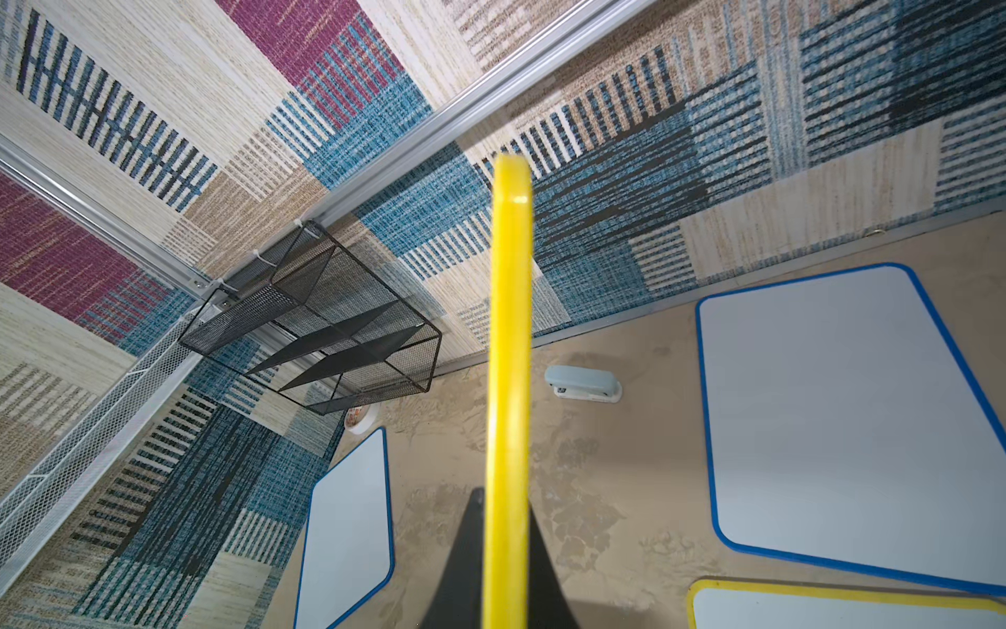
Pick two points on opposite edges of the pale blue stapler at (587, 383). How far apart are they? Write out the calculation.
Physical size ~ 10.7 cm
Edges: (545, 379), (621, 387)
Size in pixels = sqrt((621 - 545)**2 + (387 - 379)**2) = 76 px
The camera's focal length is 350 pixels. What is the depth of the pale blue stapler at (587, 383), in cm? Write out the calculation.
Depth = focal length * physical size / size in pixels = 350 * 10.7 / 76 = 49.3 cm
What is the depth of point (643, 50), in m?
0.367
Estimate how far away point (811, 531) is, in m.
0.314
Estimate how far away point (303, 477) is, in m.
0.821
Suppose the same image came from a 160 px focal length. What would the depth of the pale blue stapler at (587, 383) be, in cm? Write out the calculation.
Depth = focal length * physical size / size in pixels = 160 * 10.7 / 76 = 22.5 cm
